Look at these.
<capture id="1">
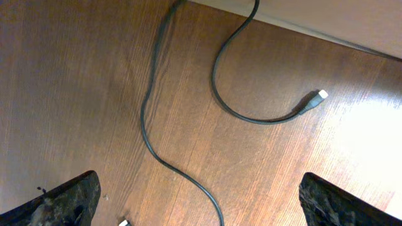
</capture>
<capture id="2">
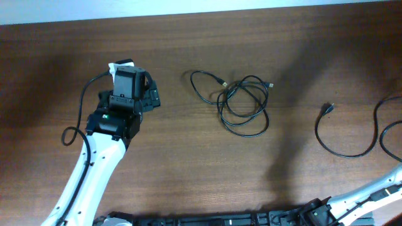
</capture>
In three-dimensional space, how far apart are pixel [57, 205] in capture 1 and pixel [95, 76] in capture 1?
322mm
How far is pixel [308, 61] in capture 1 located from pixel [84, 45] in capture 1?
358mm
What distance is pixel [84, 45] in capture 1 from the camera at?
343mm
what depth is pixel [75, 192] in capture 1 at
78mm
